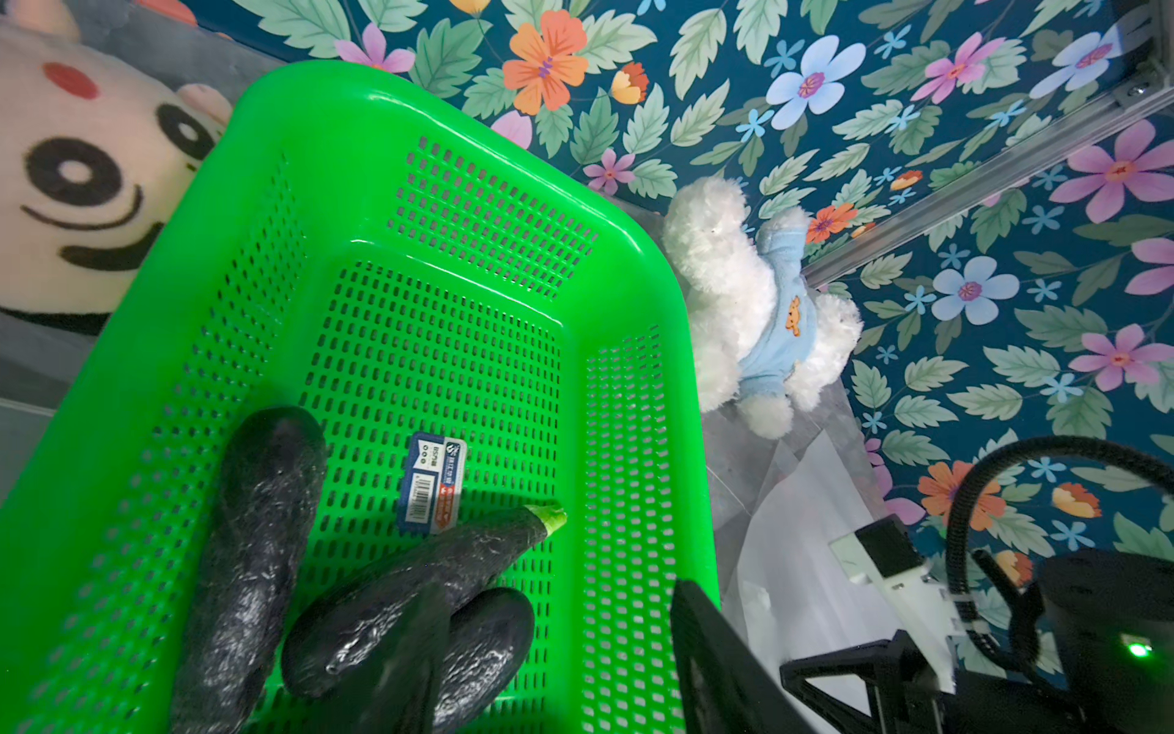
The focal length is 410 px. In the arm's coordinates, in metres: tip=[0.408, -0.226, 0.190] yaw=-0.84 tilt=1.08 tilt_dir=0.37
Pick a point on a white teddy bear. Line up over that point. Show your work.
White teddy bear: at (776, 340)
Where the gripper would land: (393, 606)
Gap right in the picture ~ 0.305 m
Gap up in the picture ~ 0.218 m
Picture right, in the arm's axes = (cos(yaw), sin(yaw)) = (cos(-0.84), sin(-0.84)) = (0.667, -0.745)
Picture up, in the arm's axes = (-sin(yaw), cos(yaw)) = (0.745, 0.667)
Move = gap right * picture right + gap up * picture up = 0.305 * (0.667, -0.745) + 0.218 * (0.745, 0.667) = (0.366, -0.082) m
Target = tip + move = (0.408, -0.226) + (0.366, -0.082) = (0.774, -0.308) m
Length of the move = sqrt(0.366**2 + (-0.082)**2) = 0.375 m
Lined up already (within 0.02 m)? 0.375 >= 0.02, so no
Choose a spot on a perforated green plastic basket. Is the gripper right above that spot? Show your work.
Perforated green plastic basket: at (385, 273)
Where the gripper would land: (393, 606)
Gap right in the picture ~ -0.043 m
Gap up in the picture ~ 0.187 m
Picture right, in the arm's axes = (cos(yaw), sin(yaw)) = (cos(-0.84), sin(-0.84)) = (0.667, -0.745)
Picture up, in the arm's axes = (-sin(yaw), cos(yaw)) = (0.745, 0.667)
Move = gap right * picture right + gap up * picture up = -0.043 * (0.667, -0.745) + 0.187 * (0.745, 0.667) = (0.111, 0.157) m
Target = tip + move = (0.408, -0.226) + (0.111, 0.157) = (0.519, -0.069) m
Length of the move = sqrt(0.111**2 + 0.157**2) = 0.192 m
Lined up (within 0.02 m)? 0.192 >= 0.02, so no
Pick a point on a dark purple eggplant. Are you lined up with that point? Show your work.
Dark purple eggplant: at (275, 454)
Where the gripper would land: (393, 606)
Gap right in the picture ~ -0.070 m
Gap up in the picture ~ 0.054 m
Picture right, in the arm's axes = (cos(yaw), sin(yaw)) = (cos(-0.84), sin(-0.84)) = (0.667, -0.745)
Picture up, in the arm's axes = (-sin(yaw), cos(yaw)) = (0.745, 0.667)
Move = gap right * picture right + gap up * picture up = -0.070 * (0.667, -0.745) + 0.054 * (0.745, 0.667) = (-0.006, 0.088) m
Target = tip + move = (0.408, -0.226) + (-0.006, 0.088) = (0.402, -0.138) m
Length of the move = sqrt((-0.006)**2 + 0.088**2) = 0.088 m
Lined up (within 0.02 m)? 0.088 >= 0.02, so no
